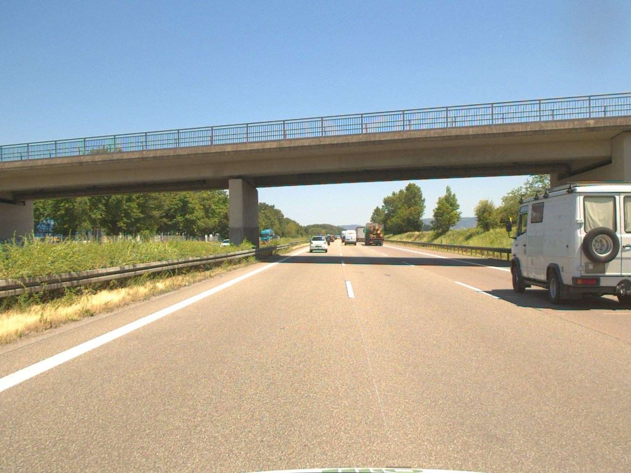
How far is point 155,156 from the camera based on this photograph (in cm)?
4043

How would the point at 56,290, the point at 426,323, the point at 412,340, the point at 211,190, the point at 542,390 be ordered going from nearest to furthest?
the point at 542,390
the point at 412,340
the point at 426,323
the point at 56,290
the point at 211,190

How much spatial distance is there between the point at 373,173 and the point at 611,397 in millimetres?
38743

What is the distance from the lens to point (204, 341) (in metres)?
9.40

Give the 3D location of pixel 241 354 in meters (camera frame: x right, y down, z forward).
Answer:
(-0.97, 1.49, 8.45)

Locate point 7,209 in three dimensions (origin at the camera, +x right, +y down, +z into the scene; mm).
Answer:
(-25639, -2129, 53988)

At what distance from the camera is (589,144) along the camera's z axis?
33.5m

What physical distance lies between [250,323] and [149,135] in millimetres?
31754

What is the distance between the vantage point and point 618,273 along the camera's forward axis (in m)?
12.5

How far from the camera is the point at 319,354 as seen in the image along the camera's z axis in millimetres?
8280

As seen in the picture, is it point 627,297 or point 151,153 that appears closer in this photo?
point 627,297

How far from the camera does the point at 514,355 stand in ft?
26.9

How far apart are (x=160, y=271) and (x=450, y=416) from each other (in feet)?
52.9

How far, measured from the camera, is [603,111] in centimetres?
3374

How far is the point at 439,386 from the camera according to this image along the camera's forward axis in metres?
6.52

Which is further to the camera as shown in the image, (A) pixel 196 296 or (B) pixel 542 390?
(A) pixel 196 296

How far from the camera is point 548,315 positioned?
1240 cm

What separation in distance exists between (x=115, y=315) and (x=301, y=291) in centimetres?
645

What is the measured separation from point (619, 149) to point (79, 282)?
2775 cm

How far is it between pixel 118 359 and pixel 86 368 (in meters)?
0.59

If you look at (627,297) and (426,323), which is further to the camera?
(627,297)

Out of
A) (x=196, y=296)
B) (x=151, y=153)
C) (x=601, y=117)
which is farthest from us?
(x=151, y=153)

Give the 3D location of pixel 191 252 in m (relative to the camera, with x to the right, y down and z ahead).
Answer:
(-4.61, 0.55, 23.79)
